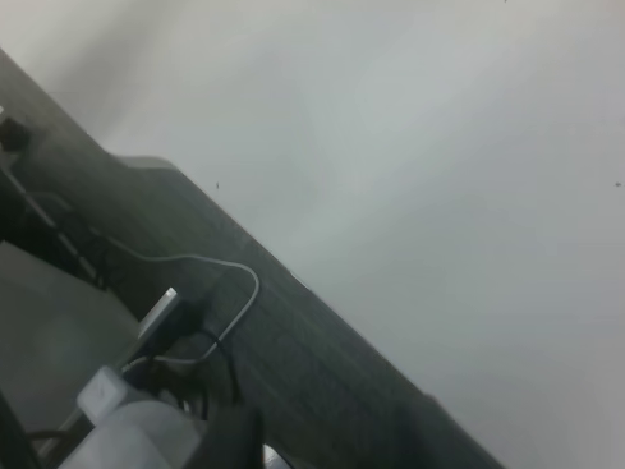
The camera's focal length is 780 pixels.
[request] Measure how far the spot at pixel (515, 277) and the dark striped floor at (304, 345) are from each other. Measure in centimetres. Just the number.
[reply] 104.5
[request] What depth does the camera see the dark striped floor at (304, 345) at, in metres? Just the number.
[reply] 1.403
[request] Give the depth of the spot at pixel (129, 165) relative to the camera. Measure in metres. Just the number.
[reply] 0.529
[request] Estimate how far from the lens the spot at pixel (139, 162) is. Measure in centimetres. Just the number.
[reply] 52.3
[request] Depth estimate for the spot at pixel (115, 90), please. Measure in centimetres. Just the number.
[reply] 56.2
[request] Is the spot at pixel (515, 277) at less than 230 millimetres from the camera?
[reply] no
